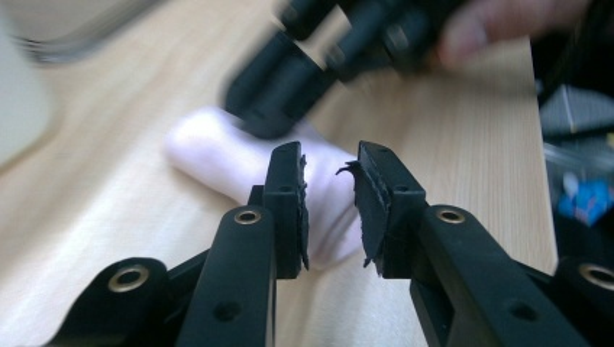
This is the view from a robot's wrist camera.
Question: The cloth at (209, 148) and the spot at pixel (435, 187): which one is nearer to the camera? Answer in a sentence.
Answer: Of the two, the cloth at (209, 148) and the spot at pixel (435, 187), the one nearest the camera is the cloth at (209, 148).

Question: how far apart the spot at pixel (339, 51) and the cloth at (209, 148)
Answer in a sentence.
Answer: The segment joining the spot at pixel (339, 51) and the cloth at (209, 148) has a length of 6.6 centimeters.

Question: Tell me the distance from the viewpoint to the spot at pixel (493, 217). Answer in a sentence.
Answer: The estimated depth of the spot at pixel (493, 217) from the camera is 15.6 centimeters.

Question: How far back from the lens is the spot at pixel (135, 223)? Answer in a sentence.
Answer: The range from the camera to the spot at pixel (135, 223) is 13.4 centimeters.

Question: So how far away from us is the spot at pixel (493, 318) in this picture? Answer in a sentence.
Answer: The range from the camera to the spot at pixel (493, 318) is 4.1 centimeters.

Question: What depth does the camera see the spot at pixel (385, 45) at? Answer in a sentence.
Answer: Seen from the camera, the spot at pixel (385, 45) lies at a depth of 11.4 centimeters.

